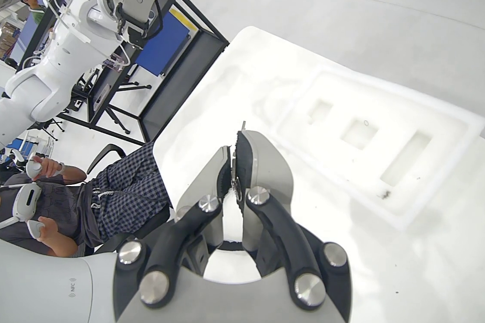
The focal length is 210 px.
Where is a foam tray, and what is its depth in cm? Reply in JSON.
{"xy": [407, 151], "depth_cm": 31.8}
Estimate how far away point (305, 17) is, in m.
1.38
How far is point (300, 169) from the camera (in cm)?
44.7
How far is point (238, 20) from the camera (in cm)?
181.3
